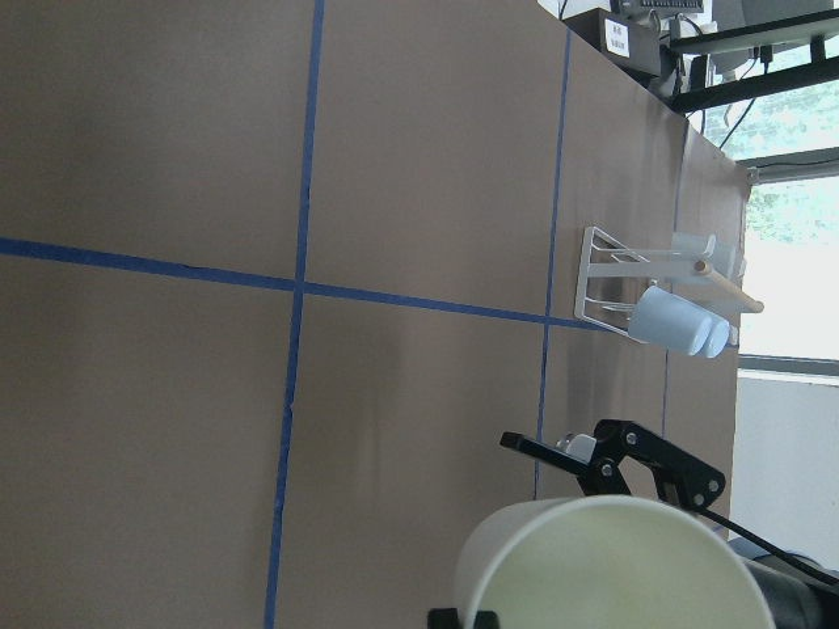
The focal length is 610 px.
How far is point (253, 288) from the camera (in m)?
0.493
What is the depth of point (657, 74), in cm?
111.0
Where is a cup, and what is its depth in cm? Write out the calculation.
Location: (665, 320)
Edge pixels: (661, 345), (681, 297)
Span in pixels = sqrt((681 - 661)^2 + (345 - 297)^2) = 52 px
Actual span ≈ 7.1 cm
Distance from the camera = focal length * actual span / span in pixels = 610 * 7.1 / 52 = 83.3 cm
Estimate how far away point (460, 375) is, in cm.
68.2
